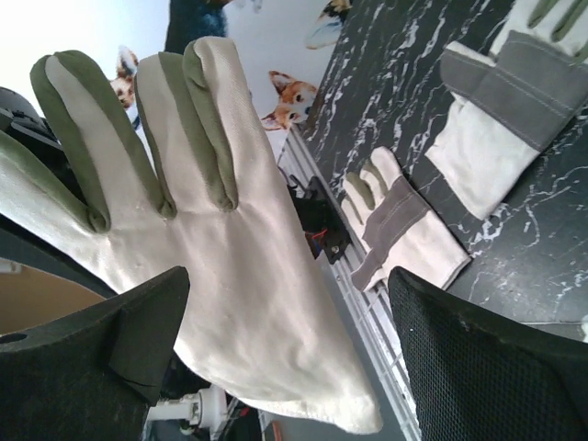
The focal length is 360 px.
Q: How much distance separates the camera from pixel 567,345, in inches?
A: 2.6 inches
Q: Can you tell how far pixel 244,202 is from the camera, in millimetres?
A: 179 millimetres
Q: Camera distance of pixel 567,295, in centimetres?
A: 30.9 centimetres
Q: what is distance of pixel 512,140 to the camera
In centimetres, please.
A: 35.9 centimetres
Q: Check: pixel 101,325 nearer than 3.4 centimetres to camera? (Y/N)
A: N
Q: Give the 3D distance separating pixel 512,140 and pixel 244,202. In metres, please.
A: 0.312 metres
